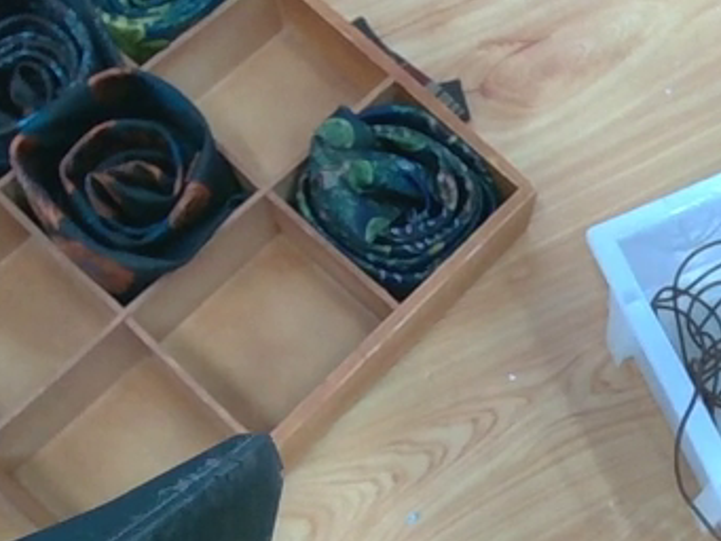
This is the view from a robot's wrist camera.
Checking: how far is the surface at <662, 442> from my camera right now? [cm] ~41.4 cm
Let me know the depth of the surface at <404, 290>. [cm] ~42.1 cm
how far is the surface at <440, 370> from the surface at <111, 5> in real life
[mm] ~238 mm
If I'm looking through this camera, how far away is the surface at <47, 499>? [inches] ~17.2 in
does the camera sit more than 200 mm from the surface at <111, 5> Yes
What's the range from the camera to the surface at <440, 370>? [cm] ~45.2 cm
